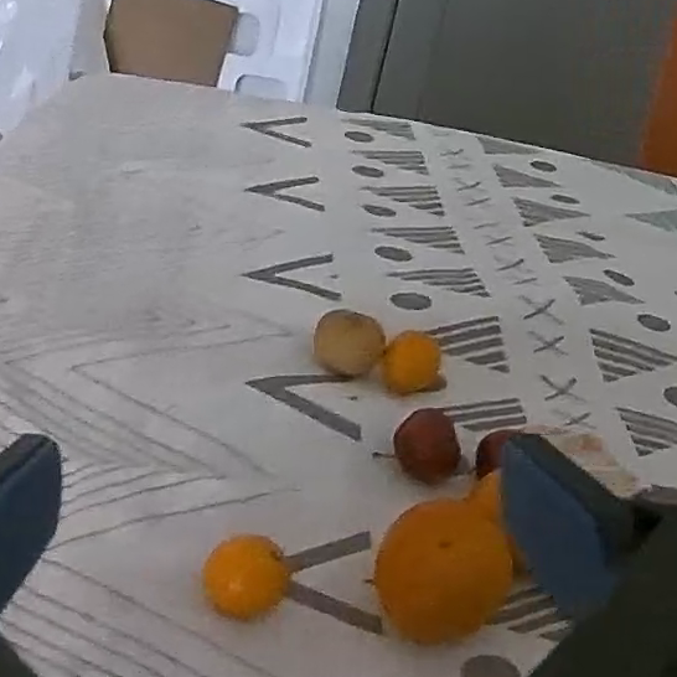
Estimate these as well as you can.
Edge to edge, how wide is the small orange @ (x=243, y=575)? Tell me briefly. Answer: Just about 1.0 inches.
